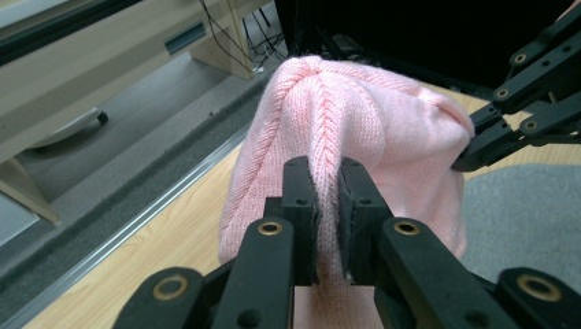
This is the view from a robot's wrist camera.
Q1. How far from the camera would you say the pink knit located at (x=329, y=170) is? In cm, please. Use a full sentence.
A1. From the viewpoint of this photo, the pink knit located at (x=329, y=170) is 9.6 cm away.

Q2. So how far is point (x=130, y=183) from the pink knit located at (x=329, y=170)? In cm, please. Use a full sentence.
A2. The real-world distance between point (x=130, y=183) and the pink knit located at (x=329, y=170) is approximately 141.1 cm.

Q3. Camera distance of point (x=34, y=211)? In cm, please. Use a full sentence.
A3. Point (x=34, y=211) sits 114.2 cm from the camera.

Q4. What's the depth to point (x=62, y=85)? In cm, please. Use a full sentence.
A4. From the look of it, point (x=62, y=85) is 106.1 cm from the camera.

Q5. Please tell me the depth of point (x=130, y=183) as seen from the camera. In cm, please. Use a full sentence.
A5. The picture puts point (x=130, y=183) at a depth of 130.7 cm.

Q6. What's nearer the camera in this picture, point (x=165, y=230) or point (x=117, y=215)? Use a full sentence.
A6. Of point (x=165, y=230) and point (x=117, y=215), the lower depth value goes to point (x=165, y=230).

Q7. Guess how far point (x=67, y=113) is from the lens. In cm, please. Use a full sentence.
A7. The z-distance from the camera to point (x=67, y=113) is 111.0 cm.

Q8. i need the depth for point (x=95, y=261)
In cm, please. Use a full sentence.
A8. The distance between the lens and point (x=95, y=261) is 107.3 cm.

